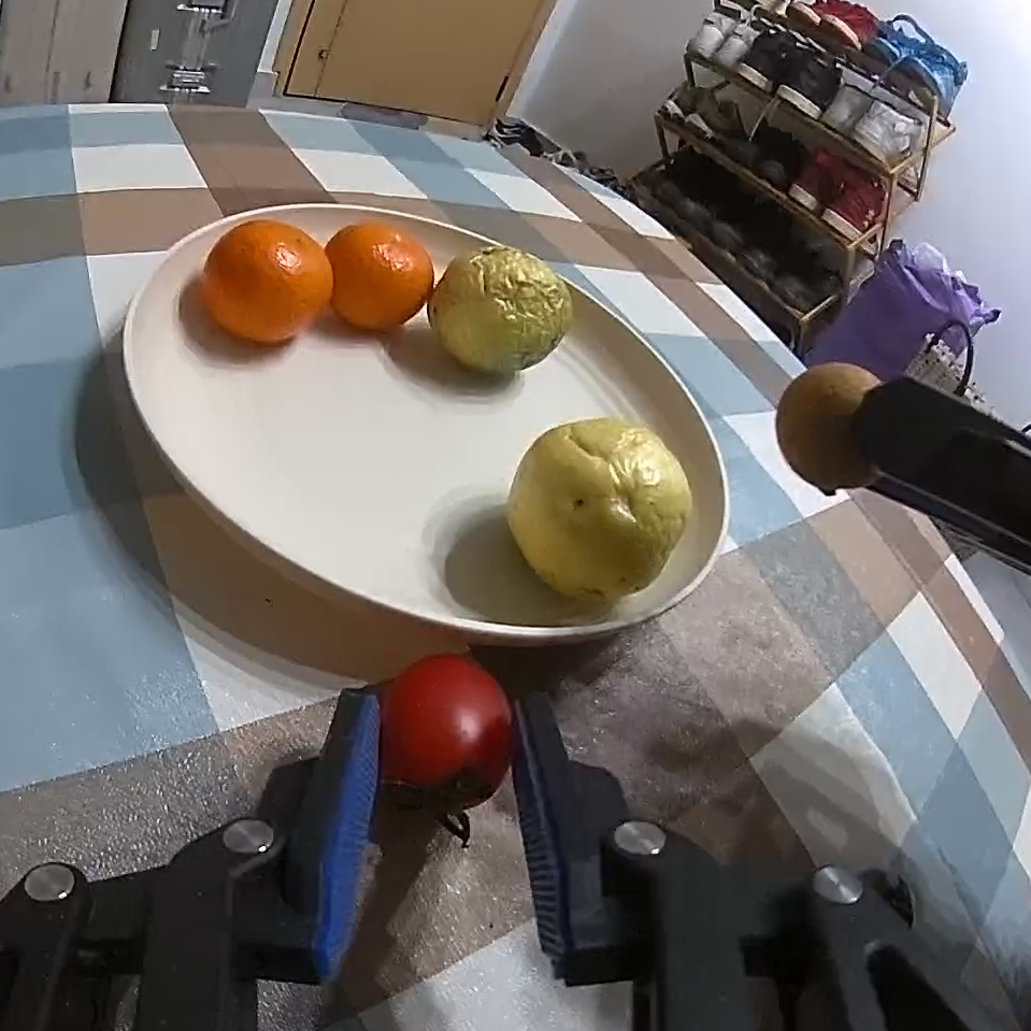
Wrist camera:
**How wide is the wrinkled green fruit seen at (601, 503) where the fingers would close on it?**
5.0 cm, roughly.

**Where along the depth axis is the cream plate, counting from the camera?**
Depth: 21.7 cm.

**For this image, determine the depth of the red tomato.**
12.7 cm or so.

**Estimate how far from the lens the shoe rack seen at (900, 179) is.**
126.9 cm or so.

